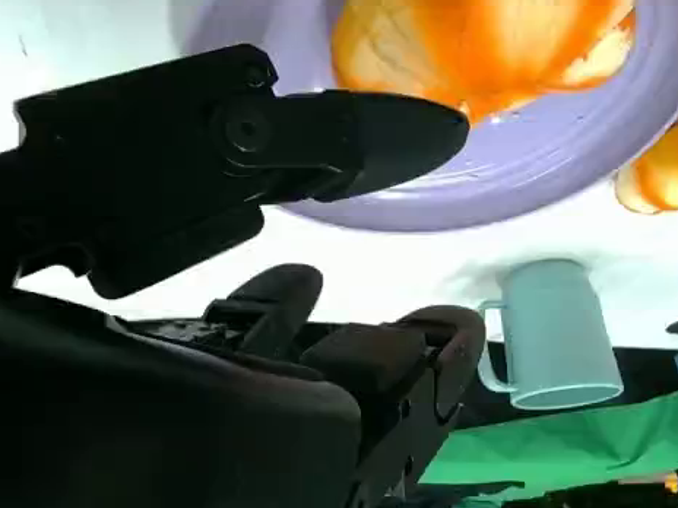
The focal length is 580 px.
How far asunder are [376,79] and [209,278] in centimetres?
27.2

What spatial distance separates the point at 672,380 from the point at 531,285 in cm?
68.1

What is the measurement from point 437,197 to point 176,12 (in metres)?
0.16

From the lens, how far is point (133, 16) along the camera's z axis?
0.21m

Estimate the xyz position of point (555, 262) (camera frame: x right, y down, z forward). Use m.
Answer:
(0.158, 0.006, 0.409)

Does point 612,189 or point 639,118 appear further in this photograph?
point 612,189

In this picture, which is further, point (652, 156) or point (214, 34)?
point (652, 156)

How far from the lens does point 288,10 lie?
0.679ft

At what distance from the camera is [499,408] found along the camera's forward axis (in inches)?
33.38

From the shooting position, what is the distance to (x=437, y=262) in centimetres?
40.9

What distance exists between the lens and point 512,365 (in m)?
0.40

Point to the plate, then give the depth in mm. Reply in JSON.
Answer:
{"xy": [665, 75], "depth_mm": 221}

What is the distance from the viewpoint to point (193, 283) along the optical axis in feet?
1.42

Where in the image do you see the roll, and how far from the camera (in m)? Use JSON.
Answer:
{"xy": [490, 0], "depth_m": 0.159}

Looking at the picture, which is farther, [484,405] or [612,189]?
[484,405]

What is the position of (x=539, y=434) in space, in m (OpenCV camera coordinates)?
(0.310, 0.280, 0.859)

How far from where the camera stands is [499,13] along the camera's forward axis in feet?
0.53

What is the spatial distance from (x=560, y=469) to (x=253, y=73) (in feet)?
3.22

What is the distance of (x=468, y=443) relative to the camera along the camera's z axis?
0.83 m
